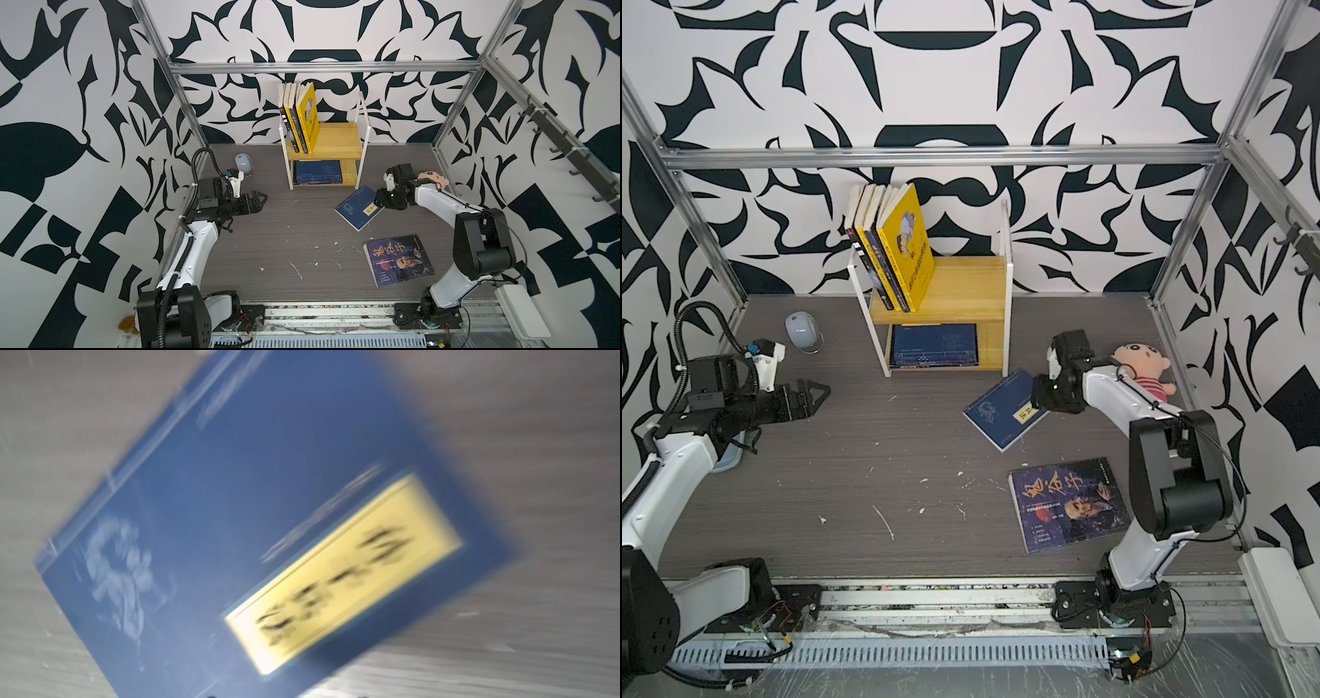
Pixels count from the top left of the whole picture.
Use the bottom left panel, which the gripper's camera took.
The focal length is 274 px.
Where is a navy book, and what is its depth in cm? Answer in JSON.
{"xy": [255, 529], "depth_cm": 11.0}
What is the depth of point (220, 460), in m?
0.11
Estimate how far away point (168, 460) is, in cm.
11.6
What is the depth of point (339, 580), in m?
0.10
